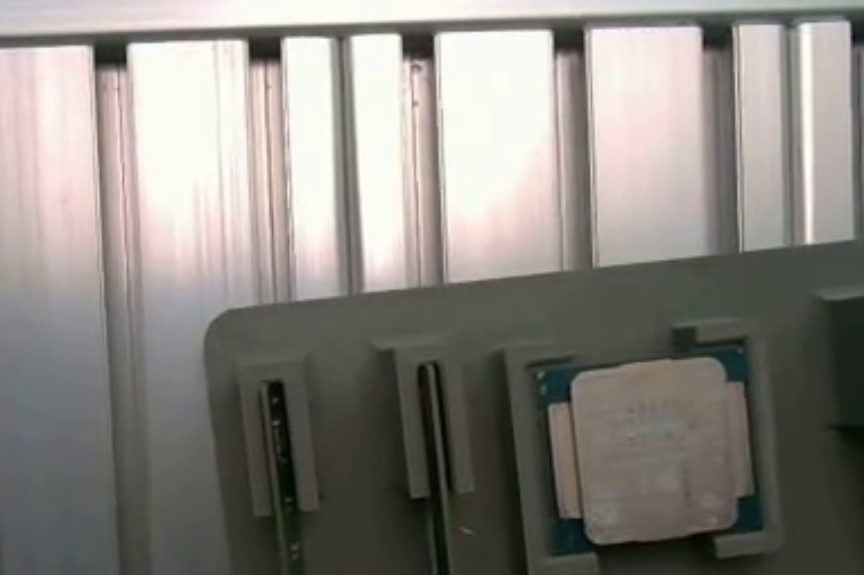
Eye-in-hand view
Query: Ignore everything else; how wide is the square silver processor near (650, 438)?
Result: 49 millimetres
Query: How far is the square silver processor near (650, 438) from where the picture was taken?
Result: 214 millimetres
